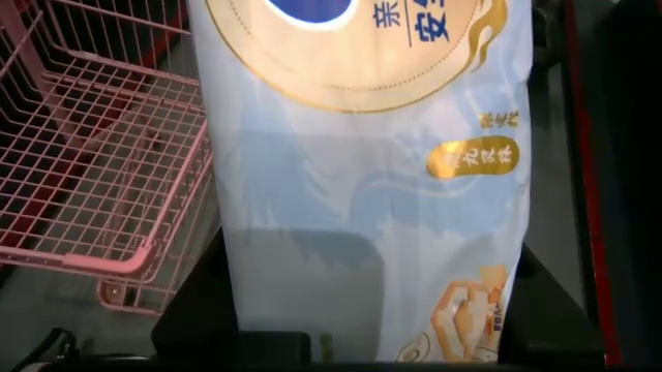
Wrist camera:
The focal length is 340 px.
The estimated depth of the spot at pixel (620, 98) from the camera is five feet.
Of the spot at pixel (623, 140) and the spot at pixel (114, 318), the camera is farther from the spot at pixel (623, 140).
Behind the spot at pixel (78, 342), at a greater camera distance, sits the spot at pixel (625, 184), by two feet.
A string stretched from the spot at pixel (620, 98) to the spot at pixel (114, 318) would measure seven feet.
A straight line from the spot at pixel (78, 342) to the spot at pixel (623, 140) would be seven feet long.
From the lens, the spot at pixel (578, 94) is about five feet away.
